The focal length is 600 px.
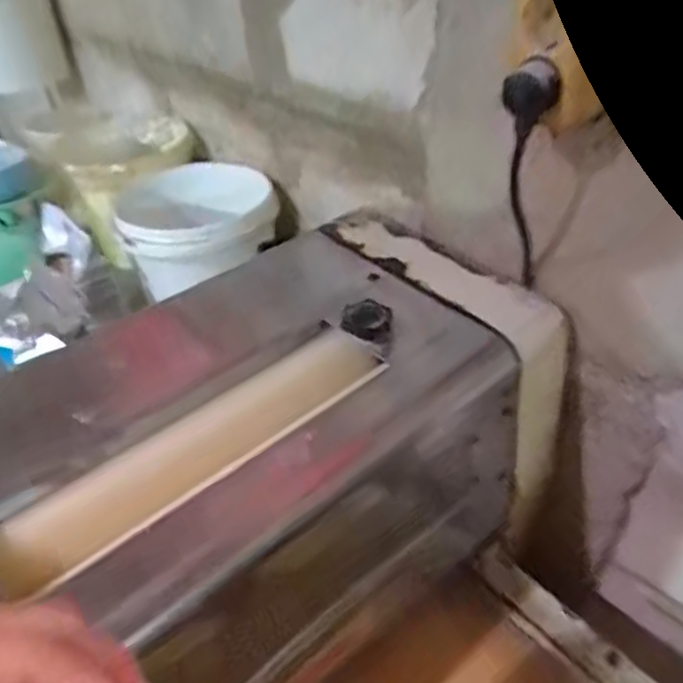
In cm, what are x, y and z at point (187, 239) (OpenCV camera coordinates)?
(-20.1, -13.3, 77.8)

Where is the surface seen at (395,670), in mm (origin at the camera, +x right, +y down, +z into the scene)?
(58, 356, 647)

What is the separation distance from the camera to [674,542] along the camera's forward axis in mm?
640

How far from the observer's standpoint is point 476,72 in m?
0.546

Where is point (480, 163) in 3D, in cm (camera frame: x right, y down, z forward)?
(14.0, -17.9, 60.0)

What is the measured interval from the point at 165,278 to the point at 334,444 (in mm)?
428

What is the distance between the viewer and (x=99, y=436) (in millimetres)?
477

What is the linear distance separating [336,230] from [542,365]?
0.267m

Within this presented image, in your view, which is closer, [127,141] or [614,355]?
[614,355]

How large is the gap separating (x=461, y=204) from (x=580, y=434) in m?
0.279

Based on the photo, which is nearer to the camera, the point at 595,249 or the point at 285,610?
the point at 285,610

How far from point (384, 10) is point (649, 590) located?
69.6 centimetres

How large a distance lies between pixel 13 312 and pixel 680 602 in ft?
2.692

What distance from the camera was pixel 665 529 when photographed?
0.640m

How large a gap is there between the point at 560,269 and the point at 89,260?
23.10 inches

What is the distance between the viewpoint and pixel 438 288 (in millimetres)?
593

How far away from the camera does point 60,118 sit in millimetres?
1136

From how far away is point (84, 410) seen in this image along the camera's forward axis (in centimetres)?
49.4

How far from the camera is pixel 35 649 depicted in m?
0.228

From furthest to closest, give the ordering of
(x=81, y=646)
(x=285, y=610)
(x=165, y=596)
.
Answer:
1. (x=285, y=610)
2. (x=165, y=596)
3. (x=81, y=646)

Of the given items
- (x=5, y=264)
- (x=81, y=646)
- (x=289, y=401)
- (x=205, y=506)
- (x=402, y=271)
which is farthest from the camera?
(x=5, y=264)

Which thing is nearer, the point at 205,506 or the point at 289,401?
the point at 205,506

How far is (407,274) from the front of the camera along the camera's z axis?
0.623 meters
